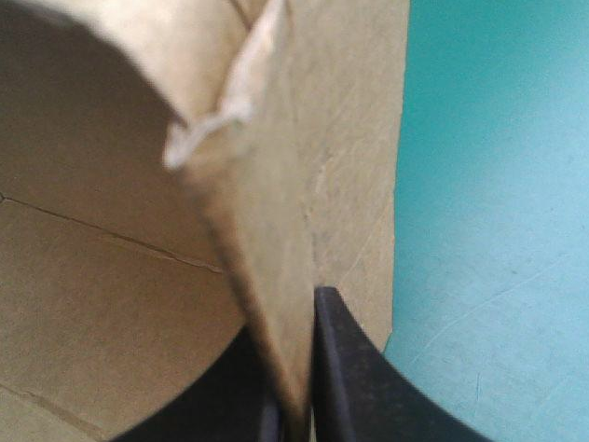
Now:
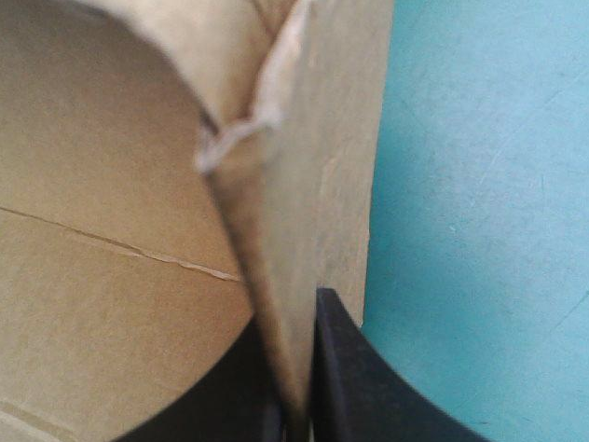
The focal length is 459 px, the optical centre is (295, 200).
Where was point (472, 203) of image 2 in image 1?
[414, 362]
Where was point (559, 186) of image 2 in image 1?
[515, 370]
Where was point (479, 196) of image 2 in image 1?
[424, 355]
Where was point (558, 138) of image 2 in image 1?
[522, 313]
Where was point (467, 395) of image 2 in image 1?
out of view
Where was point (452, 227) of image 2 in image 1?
hidden
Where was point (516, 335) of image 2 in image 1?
out of view
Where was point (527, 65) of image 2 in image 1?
[500, 228]
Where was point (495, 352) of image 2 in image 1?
out of view
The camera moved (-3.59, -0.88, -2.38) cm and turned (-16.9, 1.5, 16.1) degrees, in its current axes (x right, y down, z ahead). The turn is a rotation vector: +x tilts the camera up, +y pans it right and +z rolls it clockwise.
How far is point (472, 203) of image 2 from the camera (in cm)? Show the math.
In image 1: (414, 362)
Lens distortion: small
Without the rotation = (414, 362) rotated by (16.9, -1.5, -16.1) degrees = (416, 187)
Disparity in x = 416 - 472 = -56 px
Pixels from centre = 416 - 295 = 121 px
Depth = (focal length * move right - pixels from centre * move ahead) / disparity = (459 * (-3.59) - 121 * (-2.38)) / (-56) = (-1647.81 - (-287.98)) / (-56) = -1359.83 / (-56) = 24.3 cm
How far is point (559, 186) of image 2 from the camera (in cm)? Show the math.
In image 1: (515, 370)
Lens distortion: small
Without the rotation = (515, 370) rotated by (16.9, -1.5, -16.1) degrees = (510, 167)
Disparity in x = 510 - 559 = -49 px
Pixels from centre = 510 - 295 = 215 px
Depth = (focal length * move right - pixels from centre * move ahead) / disparity = (459 * (-3.59) - 215 * (-2.38)) / (-49) = (-1647.81 - (-511.7)) / (-49) = -1136.11 / (-49) = 23.2 cm
